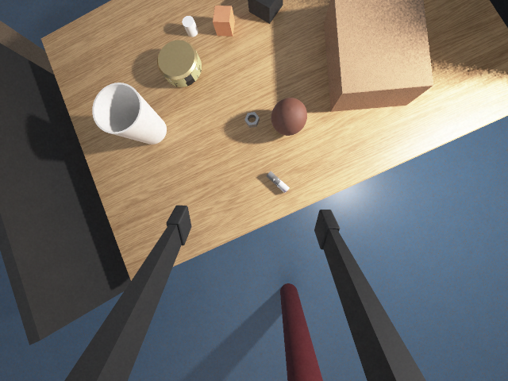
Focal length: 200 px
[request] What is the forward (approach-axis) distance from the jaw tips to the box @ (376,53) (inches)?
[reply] 12.7
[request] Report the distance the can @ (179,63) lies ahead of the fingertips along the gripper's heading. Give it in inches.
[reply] 15.3
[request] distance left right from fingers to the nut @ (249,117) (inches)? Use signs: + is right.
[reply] -0.6
